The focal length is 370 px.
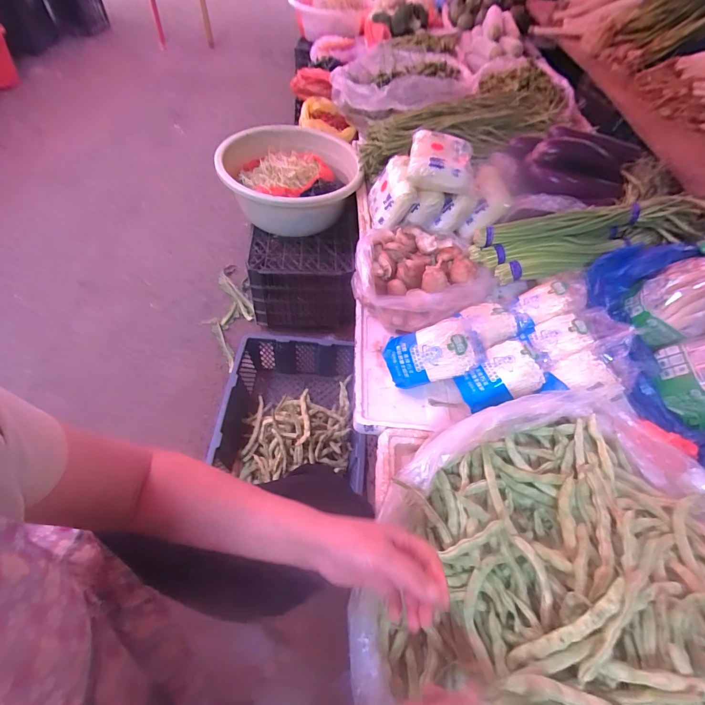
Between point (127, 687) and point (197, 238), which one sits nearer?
point (127, 687)

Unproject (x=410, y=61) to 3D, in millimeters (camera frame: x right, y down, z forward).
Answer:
(234, -1167, 1480)

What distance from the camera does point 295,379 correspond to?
1.149 metres

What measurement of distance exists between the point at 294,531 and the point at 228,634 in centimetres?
18.6

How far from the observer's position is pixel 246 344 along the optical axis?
1.053 metres

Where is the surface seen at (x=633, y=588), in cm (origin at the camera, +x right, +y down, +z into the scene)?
(30.7, 25.8, 40.4)

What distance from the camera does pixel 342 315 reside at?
1.214 m

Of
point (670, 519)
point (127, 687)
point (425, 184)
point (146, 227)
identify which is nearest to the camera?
point (127, 687)

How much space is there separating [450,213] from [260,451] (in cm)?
77.4

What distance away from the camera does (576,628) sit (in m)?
0.389

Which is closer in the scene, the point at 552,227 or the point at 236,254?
the point at 552,227

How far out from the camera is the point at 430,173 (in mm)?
858

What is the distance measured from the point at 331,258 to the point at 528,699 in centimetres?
101.6

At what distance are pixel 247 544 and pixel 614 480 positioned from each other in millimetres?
500

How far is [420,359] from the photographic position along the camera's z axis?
0.660 m

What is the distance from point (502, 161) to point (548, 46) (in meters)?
1.227

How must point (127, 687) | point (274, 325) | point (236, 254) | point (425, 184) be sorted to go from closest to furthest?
point (127, 687)
point (425, 184)
point (274, 325)
point (236, 254)

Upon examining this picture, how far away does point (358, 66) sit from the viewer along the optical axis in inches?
55.74

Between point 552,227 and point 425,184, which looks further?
point 425,184

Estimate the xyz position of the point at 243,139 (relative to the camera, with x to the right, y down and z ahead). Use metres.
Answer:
(-0.370, -0.723, 1.255)

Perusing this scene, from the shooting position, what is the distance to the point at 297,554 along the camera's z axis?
0.368 meters

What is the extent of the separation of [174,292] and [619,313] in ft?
4.382

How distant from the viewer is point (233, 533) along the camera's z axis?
0.375 metres
